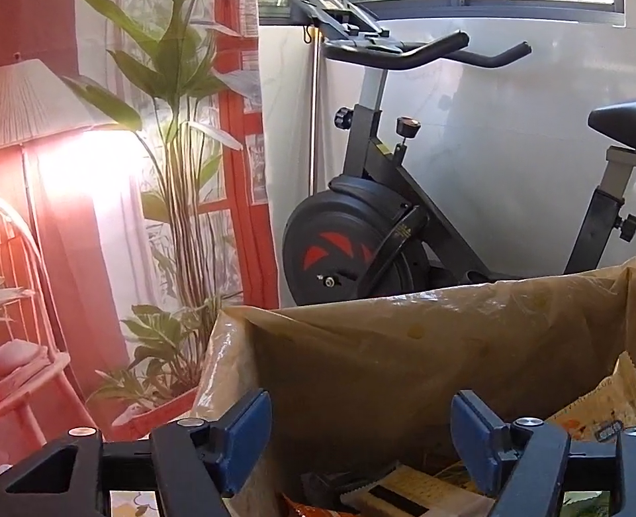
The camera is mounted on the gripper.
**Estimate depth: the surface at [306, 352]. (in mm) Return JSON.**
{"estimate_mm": 309}

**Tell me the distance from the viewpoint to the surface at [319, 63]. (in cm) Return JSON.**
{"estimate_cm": 145.4}

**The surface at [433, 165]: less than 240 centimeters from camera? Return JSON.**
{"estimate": true}

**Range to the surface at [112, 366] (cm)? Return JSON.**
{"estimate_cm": 82.5}

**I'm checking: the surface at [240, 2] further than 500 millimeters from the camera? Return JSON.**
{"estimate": true}

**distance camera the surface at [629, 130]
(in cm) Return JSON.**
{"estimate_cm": 71.3}

